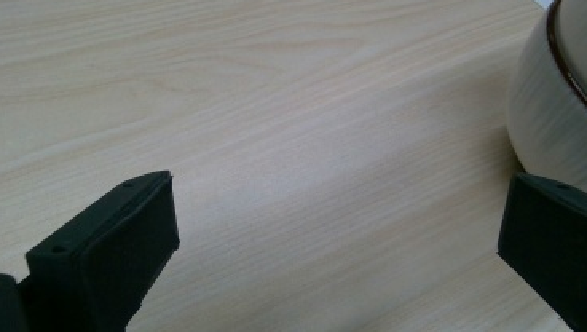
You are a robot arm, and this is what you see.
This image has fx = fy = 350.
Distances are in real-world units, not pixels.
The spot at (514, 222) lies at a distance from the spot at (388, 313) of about 6.4 cm.
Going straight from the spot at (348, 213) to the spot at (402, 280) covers 3.4 cm.
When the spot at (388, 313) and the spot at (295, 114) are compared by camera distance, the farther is the spot at (295, 114).
